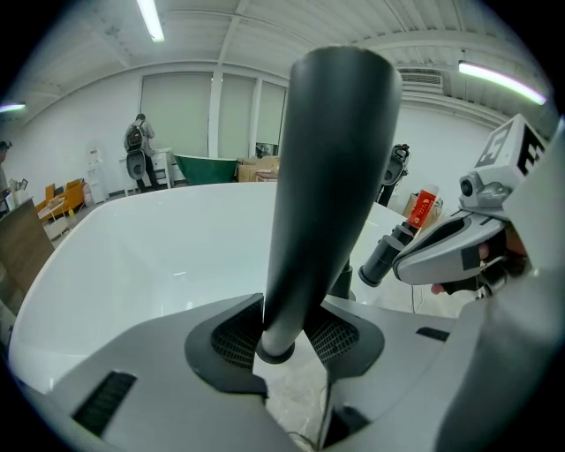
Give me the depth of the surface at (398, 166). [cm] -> About 152.5 cm
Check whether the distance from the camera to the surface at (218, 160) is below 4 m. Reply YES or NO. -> YES
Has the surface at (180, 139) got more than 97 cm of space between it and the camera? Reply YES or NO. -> YES
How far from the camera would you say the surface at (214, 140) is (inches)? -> About 96.1 in
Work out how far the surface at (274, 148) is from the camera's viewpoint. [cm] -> About 335.3 cm
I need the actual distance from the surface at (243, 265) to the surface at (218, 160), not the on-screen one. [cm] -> About 232.9 cm
